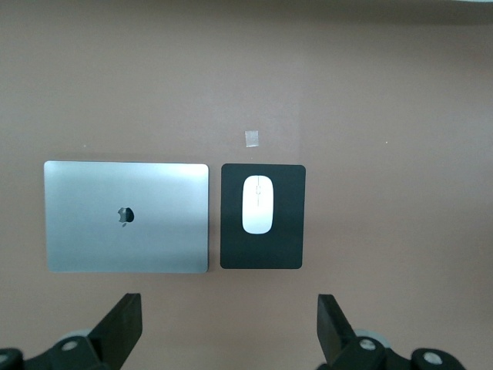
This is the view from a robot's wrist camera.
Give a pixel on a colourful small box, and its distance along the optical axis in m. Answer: No colourful small box in view, so I can't say.
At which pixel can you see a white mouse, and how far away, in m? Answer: <258, 205>, 0.58 m
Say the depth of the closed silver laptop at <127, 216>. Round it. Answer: Roughly 0.56 m from the viewpoint.
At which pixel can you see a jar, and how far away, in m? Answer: This photo doesn't show any jar.
